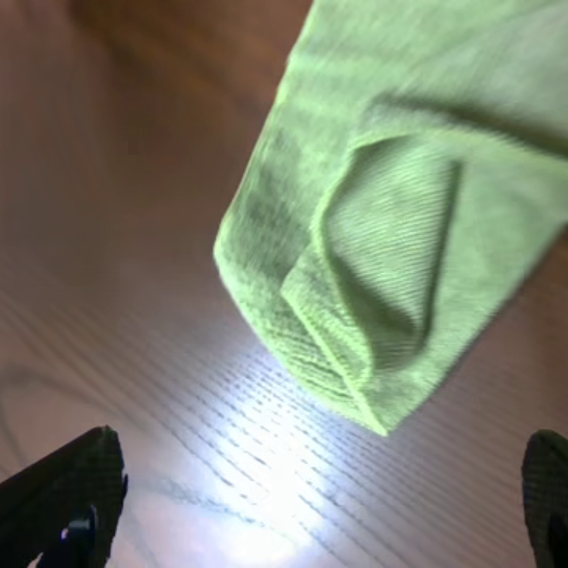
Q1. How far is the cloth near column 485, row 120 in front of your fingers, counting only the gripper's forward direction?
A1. 15.5 centimetres

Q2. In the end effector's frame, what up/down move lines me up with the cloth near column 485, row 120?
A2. 4.3 centimetres up

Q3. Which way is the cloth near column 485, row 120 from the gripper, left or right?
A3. Right

